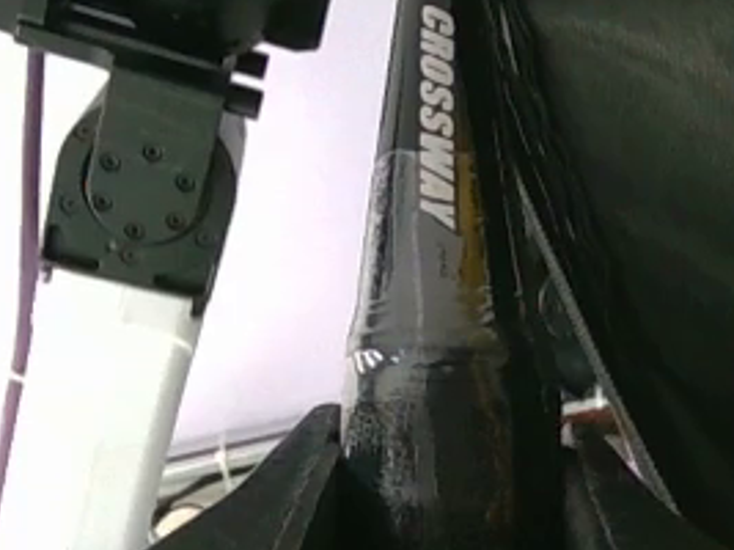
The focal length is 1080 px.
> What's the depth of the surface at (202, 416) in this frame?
approximately 799 mm
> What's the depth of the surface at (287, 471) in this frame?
approximately 120 mm
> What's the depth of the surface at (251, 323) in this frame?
approximately 770 mm
